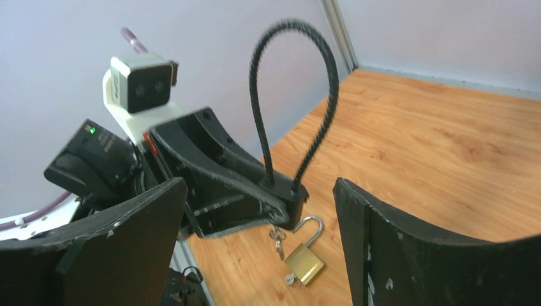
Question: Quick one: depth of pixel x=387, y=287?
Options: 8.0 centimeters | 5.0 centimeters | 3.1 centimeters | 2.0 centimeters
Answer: 8.0 centimeters

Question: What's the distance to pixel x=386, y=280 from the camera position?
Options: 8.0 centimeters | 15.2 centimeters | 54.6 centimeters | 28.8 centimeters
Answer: 8.0 centimeters

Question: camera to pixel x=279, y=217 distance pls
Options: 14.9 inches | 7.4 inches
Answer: 7.4 inches

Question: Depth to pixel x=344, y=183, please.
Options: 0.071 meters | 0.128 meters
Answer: 0.128 meters

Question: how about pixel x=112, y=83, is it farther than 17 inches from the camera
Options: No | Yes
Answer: No

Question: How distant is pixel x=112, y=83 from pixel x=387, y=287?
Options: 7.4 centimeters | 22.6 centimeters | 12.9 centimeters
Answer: 22.6 centimeters

